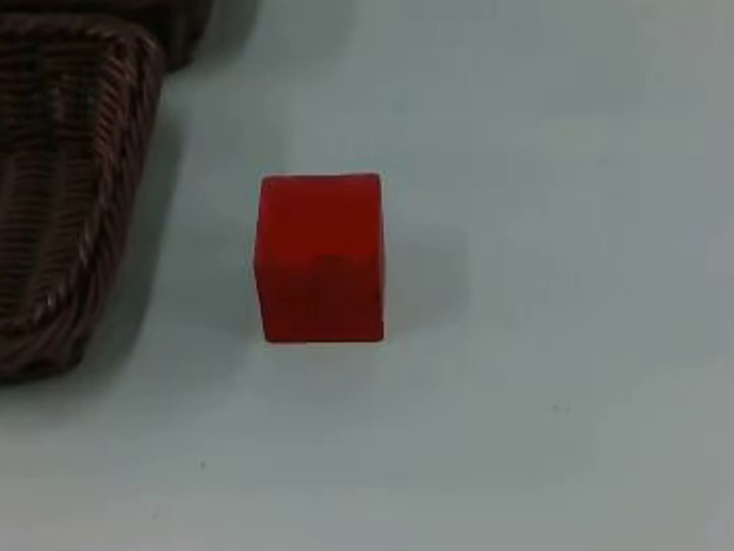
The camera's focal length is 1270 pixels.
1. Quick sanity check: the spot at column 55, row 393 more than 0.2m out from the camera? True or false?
true
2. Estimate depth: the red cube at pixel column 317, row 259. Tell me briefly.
The range from the camera to the red cube at pixel column 317, row 259 is 0.485m.
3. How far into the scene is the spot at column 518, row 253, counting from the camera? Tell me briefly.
The spot at column 518, row 253 appears at a camera distance of 0.552m.
